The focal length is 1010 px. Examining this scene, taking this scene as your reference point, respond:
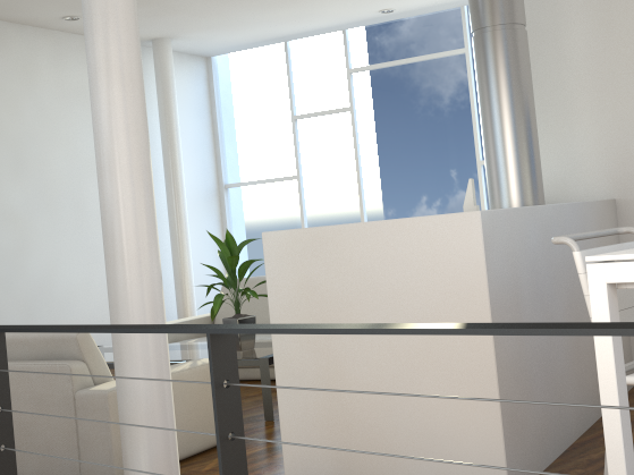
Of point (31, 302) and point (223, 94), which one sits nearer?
point (31, 302)

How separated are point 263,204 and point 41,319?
2.40 m

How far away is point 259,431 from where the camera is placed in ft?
14.2

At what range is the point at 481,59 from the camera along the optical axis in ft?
13.0

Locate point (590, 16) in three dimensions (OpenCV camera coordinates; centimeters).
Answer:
(125, -101, 456)

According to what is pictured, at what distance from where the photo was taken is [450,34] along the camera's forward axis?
24.9 feet

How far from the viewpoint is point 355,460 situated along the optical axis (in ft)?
10.4

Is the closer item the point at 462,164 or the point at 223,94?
the point at 462,164

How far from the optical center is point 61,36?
705cm

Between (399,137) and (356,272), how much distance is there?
4.84 meters

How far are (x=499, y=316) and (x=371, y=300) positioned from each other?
0.39 meters

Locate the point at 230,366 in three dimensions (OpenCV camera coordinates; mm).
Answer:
(-125, 187, 1465)

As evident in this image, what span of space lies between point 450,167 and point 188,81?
233 centimetres

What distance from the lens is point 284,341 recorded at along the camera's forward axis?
326 cm

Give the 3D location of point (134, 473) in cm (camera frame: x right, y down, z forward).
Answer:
(-48, 62, 267)

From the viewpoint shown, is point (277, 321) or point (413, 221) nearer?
point (413, 221)

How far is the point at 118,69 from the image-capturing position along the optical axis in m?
2.66

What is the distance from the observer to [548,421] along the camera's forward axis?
333 centimetres

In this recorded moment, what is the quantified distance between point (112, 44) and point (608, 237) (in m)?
2.53

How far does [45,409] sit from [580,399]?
6.39ft

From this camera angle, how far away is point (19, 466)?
376 centimetres

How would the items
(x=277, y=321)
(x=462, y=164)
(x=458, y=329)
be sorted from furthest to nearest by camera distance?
1. (x=462, y=164)
2. (x=277, y=321)
3. (x=458, y=329)

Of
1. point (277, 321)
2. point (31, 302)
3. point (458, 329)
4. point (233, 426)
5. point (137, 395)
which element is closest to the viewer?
point (458, 329)
